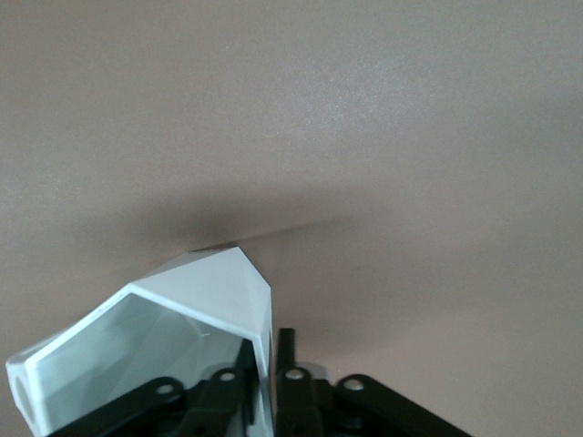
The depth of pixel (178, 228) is 204 mm.
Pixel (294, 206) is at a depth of 201 mm.
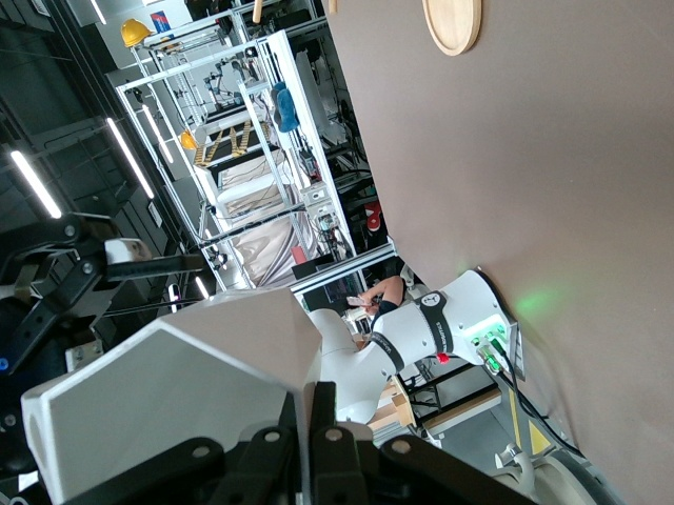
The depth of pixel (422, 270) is 1322 mm.
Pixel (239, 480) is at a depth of 91 mm.
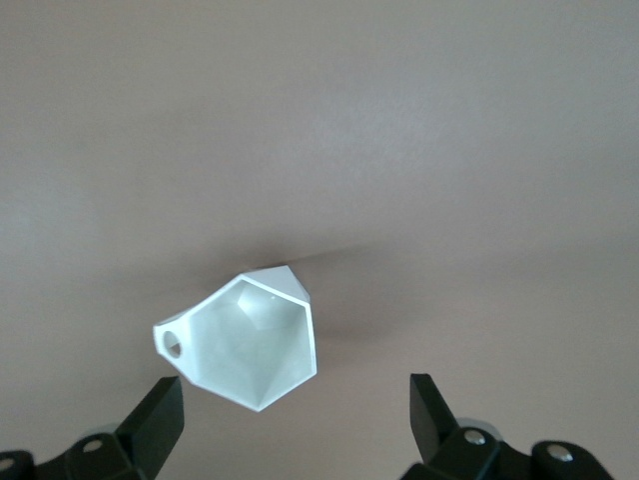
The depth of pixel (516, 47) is 300 mm.
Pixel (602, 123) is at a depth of 307 mm.
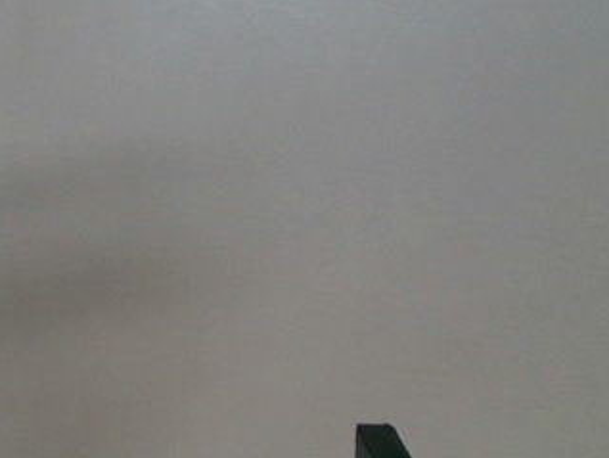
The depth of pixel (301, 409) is 689 mm.
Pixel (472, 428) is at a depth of 720 mm.
